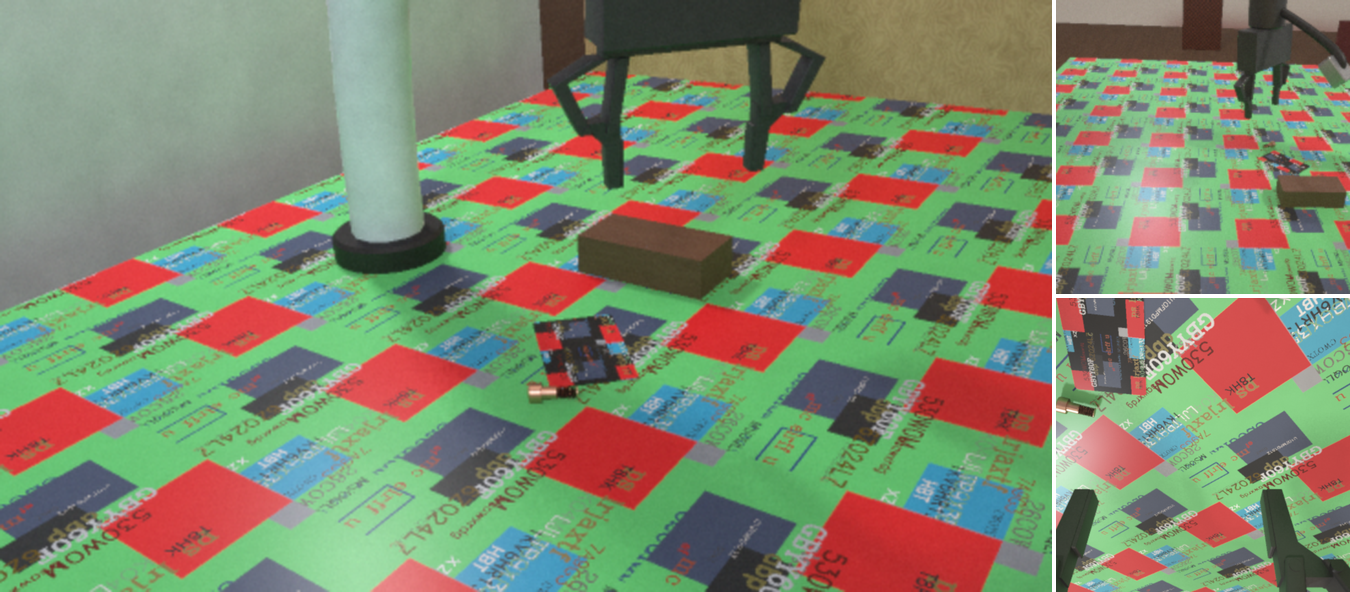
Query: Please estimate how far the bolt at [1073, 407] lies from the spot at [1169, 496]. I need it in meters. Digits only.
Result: 0.135
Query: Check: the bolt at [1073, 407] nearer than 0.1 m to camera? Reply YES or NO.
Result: NO
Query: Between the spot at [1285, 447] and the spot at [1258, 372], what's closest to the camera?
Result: spot at [1258, 372]
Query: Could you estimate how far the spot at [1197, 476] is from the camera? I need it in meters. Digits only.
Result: 0.304
